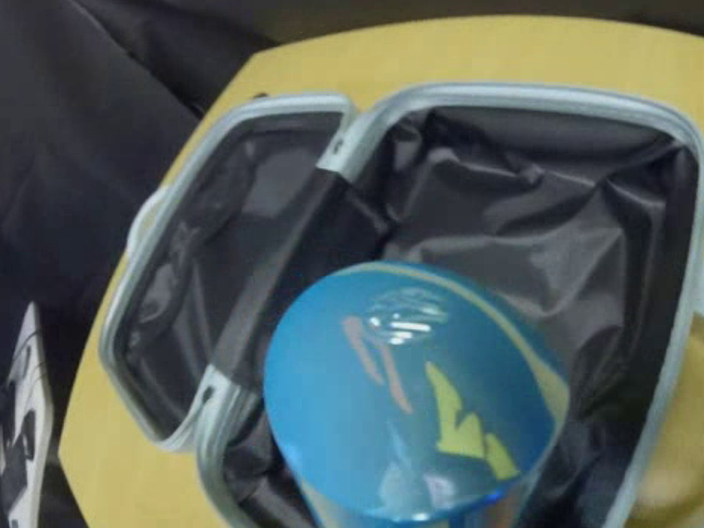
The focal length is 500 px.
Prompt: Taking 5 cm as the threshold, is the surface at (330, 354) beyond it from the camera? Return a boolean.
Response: True

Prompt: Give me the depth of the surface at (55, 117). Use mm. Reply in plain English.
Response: From the lens, the surface at (55, 117) is about 565 mm away.

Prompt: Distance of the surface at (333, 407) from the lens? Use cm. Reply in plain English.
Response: In this image, the depth of the surface at (333, 407) is roughly 6.4 cm.

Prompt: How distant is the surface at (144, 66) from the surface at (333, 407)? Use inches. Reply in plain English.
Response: The straight-line distance between the surface at (333, 407) and the surface at (144, 66) is 23.7 in.

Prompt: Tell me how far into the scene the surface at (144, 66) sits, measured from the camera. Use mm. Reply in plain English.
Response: Measured from the camera, the surface at (144, 66) is 522 mm away.

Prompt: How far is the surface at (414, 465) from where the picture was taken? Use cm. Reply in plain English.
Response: The distance from the camera to the surface at (414, 465) is 5.6 cm.

